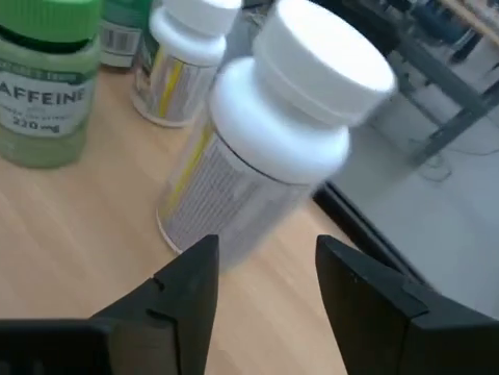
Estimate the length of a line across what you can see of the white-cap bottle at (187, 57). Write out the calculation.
True size: about 4.8 cm
Endpoints: (143, 41), (216, 68)
Size in the image = sqrt((216 - 143)^2 + (68 - 41)^2) = 78 px
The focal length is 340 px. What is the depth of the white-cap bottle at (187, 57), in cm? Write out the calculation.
Depth = focal length * true size / size in the image = 340 * 4.8 / 78 = 20.9 cm
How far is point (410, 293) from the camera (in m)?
0.067
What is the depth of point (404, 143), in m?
2.505
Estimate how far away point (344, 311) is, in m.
0.085
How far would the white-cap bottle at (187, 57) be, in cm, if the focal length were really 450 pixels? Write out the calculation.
Depth = focal length * true size / size in the image = 450 * 4.8 / 78 = 27.7 cm
